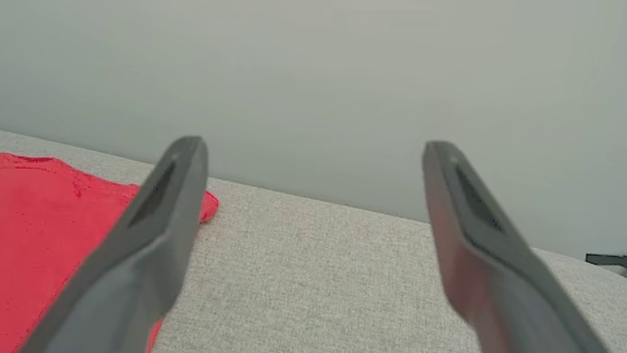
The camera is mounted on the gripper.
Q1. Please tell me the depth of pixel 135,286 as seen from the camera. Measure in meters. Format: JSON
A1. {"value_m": 0.076}

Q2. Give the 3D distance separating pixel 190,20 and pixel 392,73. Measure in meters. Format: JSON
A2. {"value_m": 0.223}

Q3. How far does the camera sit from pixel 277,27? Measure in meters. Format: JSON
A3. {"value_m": 0.555}

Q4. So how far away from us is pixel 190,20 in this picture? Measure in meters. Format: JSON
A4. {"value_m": 0.571}

